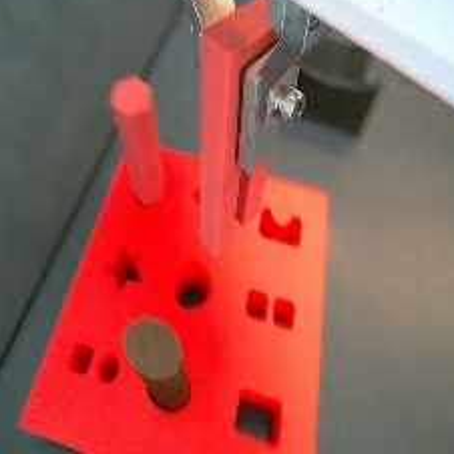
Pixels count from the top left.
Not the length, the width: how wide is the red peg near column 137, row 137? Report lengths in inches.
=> 1.2 inches
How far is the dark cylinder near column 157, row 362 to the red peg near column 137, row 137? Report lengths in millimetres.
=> 146 millimetres
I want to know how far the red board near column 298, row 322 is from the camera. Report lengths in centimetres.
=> 28.3 centimetres
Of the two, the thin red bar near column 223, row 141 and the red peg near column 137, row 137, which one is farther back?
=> the red peg
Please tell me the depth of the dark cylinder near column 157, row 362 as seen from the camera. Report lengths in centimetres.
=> 17.2 centimetres
